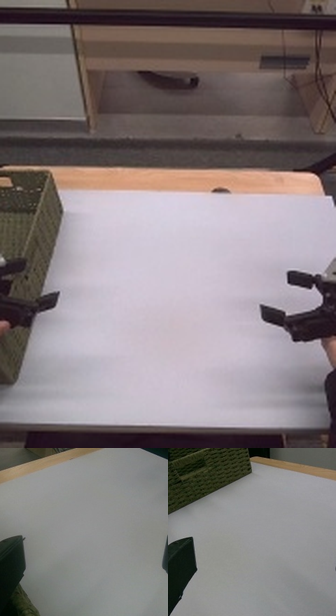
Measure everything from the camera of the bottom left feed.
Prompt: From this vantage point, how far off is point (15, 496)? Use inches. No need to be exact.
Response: 13

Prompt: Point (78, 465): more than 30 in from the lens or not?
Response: no

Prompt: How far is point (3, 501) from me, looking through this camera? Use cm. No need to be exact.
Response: 32

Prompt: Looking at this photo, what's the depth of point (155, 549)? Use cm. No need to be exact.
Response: 28

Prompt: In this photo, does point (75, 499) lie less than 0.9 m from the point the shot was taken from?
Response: yes

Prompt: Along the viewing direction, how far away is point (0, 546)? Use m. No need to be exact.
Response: 0.07

